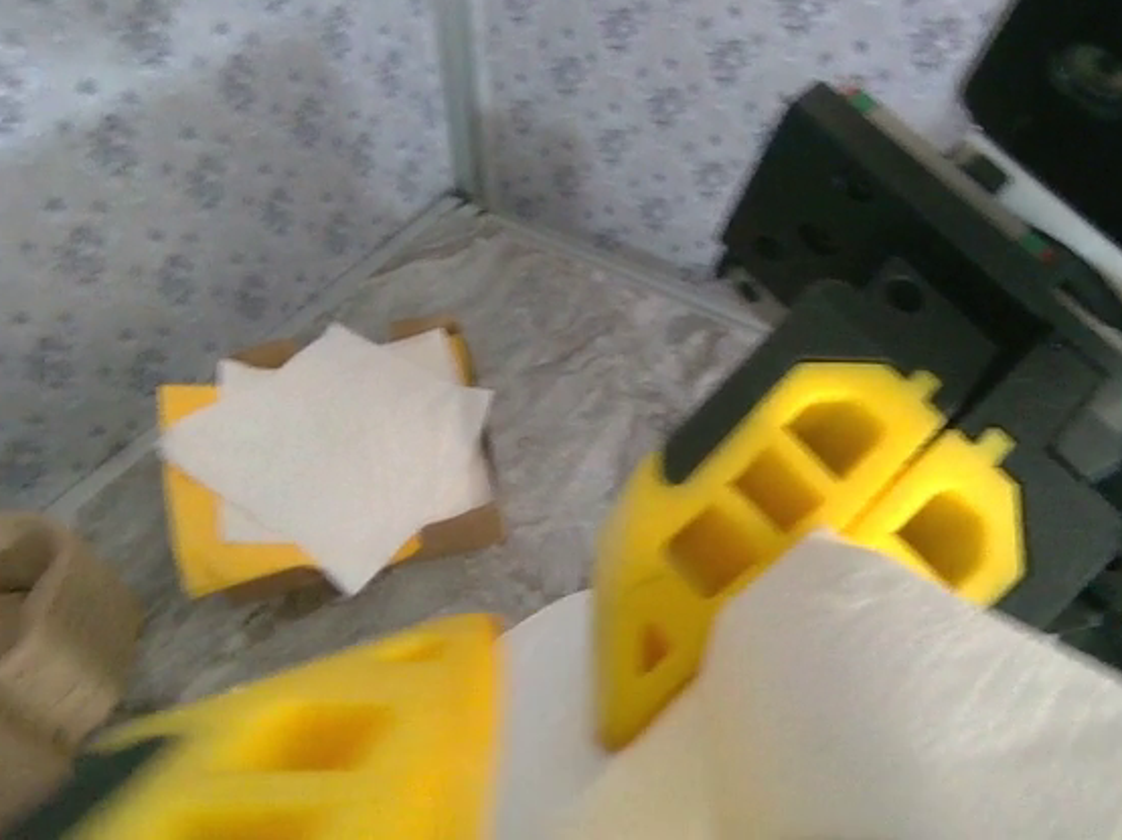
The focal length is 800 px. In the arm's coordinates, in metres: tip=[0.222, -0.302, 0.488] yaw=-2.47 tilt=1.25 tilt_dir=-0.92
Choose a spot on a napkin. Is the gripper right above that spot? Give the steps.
Napkin: at (922, 721)
Going straight down, the gripper lands at: (634, 687)
Error right in the picture ≈ 0.021 m
Error up in the picture ≈ -0.018 m
Picture right, in the arm's axes = (cos(yaw), sin(yaw)) = (cos(-2.47), sin(-2.47)) = (-0.783, -0.622)
Picture up, in the arm's axes = (-sin(yaw), cos(yaw)) = (0.622, -0.783)
Move = error right × picture right + error up × picture up = 0.021 × (-0.783, -0.622) + (-0.018) × (0.622, -0.783) = (-0.028, 0.001) m
New position = tip + move = (0.222, -0.302) + (-0.028, 0.001) = (0.194, -0.301) m
Distance to move = √((-0.028)² + 0.001²) = 0.028 m
Lined up (within 0.02 m)? 0.028 ≥ 0.02, so no
